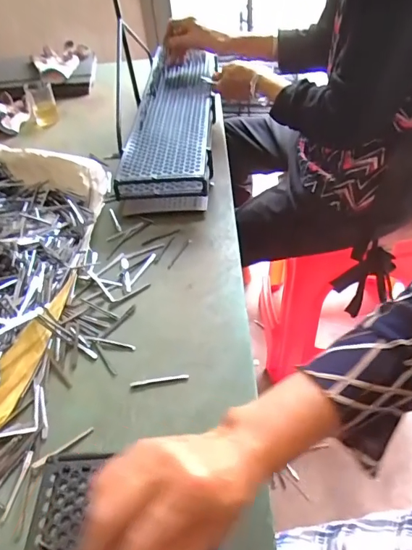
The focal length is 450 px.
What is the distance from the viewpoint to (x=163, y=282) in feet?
2.112

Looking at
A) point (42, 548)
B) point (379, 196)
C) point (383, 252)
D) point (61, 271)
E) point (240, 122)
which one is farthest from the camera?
point (240, 122)

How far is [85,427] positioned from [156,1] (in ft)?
7.011

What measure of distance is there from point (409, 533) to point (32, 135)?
1.044 m

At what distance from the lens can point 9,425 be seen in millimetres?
498

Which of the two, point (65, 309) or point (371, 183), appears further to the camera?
point (371, 183)

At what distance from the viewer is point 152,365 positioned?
540mm

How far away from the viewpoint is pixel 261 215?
0.866 m

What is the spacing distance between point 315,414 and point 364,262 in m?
0.652

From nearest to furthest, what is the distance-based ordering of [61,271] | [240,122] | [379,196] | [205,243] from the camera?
[61,271] < [205,243] < [379,196] < [240,122]

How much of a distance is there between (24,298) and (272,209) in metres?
0.487

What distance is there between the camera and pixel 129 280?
0.648 m

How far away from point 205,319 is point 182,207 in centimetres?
24.6

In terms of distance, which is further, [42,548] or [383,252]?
[383,252]

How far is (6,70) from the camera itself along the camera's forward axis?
124.1 centimetres

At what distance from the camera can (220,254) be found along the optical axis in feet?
2.228

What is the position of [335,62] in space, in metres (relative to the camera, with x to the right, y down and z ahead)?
(0.198, -0.325, 0.688)

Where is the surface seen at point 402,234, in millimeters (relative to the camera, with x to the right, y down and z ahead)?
(381, -78, 871)

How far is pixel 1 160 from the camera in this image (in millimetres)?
901

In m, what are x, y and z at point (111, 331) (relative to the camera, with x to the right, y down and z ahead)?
(-0.124, 0.074, 0.589)

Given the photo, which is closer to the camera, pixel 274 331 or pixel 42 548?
pixel 42 548

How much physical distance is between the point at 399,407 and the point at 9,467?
38.5 centimetres

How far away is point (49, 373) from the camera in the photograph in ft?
1.806
